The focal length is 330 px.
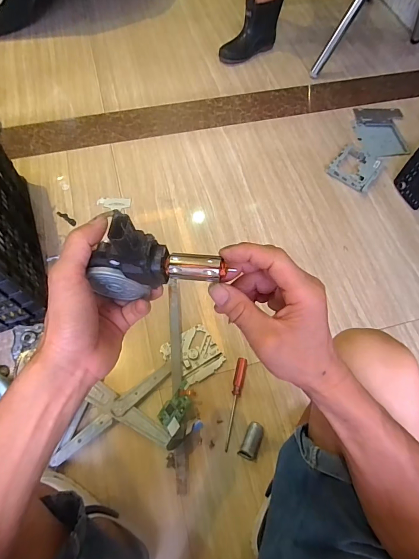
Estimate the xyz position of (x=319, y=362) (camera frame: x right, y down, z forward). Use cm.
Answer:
(9.0, 6.9, 27.3)

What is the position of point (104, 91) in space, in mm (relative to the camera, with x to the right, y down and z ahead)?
(-372, -666, 1172)

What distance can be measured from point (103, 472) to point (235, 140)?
995 millimetres

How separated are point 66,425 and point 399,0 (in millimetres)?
1887

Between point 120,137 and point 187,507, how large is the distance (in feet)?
3.416

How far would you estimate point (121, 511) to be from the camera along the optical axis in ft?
2.135

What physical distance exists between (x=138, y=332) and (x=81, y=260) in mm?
563

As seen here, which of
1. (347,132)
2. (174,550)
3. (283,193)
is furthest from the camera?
(347,132)

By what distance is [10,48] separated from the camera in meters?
1.270

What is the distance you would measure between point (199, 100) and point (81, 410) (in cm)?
104.8

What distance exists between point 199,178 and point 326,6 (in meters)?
1.188

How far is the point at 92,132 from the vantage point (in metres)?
1.093

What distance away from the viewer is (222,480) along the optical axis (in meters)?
0.683

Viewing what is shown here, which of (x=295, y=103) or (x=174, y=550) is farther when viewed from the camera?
(x=295, y=103)

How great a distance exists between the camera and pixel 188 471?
678mm

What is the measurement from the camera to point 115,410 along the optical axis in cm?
70.5

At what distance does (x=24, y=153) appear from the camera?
1.039 m

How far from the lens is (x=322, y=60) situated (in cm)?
117.2

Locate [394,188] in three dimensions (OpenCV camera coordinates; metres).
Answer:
(0.563, -0.277, 1.010)

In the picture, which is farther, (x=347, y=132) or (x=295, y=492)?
(x=347, y=132)

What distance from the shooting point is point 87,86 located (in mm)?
1182

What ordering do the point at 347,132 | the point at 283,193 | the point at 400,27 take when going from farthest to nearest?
the point at 400,27 → the point at 347,132 → the point at 283,193

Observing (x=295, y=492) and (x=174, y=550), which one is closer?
(x=295, y=492)
